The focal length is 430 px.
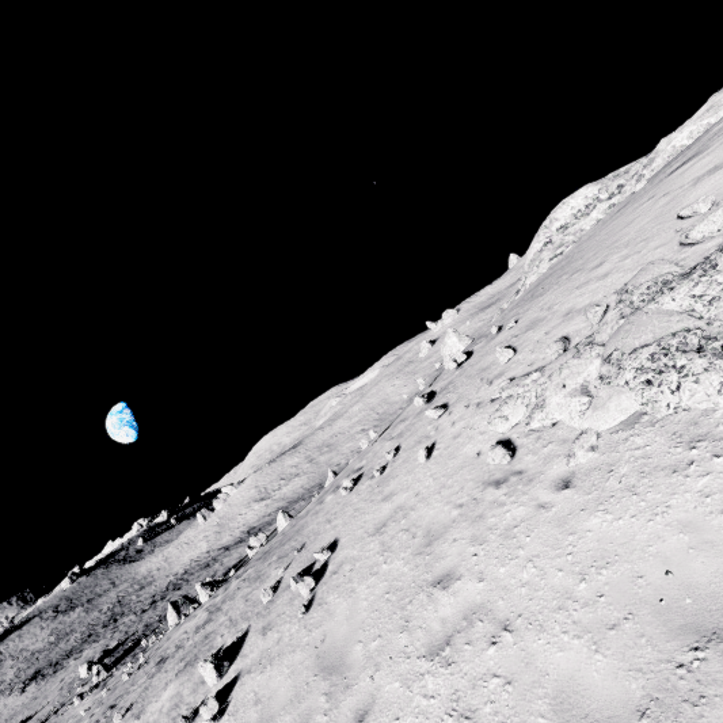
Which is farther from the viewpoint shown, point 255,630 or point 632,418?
point 255,630

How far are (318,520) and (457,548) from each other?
316 inches

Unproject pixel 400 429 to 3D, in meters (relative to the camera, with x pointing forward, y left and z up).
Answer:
(14.64, -1.37, -2.37)

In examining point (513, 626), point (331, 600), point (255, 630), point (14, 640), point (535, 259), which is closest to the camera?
point (513, 626)

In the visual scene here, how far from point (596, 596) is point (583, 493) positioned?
60.2 inches

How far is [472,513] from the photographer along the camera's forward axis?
731 cm

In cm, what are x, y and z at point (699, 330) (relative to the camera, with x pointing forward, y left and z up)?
(612, -490, 43)

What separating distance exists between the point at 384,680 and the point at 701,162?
14.6m

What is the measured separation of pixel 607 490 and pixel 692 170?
36.5 ft

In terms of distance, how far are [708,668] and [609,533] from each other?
171 centimetres

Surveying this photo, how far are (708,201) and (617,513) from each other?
7788 mm

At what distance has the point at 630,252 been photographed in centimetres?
1070

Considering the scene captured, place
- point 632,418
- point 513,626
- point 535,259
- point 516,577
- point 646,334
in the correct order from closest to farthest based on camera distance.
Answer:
point 513,626 < point 516,577 < point 632,418 < point 646,334 < point 535,259

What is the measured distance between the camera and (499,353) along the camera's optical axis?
37.6 ft

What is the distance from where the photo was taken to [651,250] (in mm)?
9872

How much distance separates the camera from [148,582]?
7231 cm

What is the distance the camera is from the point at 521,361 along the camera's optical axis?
1075 centimetres

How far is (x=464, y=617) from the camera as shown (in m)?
5.59

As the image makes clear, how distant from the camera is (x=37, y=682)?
5080 cm

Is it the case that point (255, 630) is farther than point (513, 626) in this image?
Yes

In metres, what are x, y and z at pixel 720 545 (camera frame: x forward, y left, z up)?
(3.99, -3.50, -1.81)

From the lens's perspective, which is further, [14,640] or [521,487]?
[14,640]

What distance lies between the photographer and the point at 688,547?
4200mm
